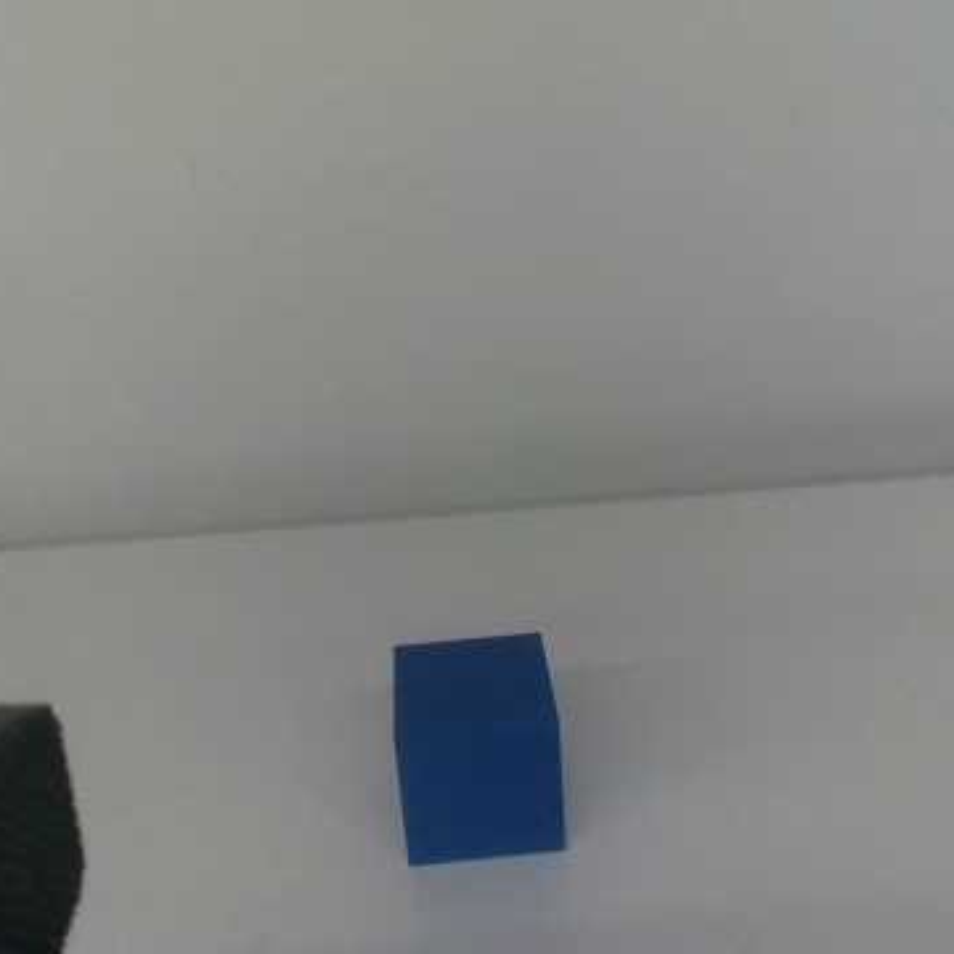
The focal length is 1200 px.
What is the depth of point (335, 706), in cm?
45.4
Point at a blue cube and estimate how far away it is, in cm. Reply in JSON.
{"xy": [480, 751], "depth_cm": 35.5}
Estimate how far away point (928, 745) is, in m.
0.42
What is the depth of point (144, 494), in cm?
61.9
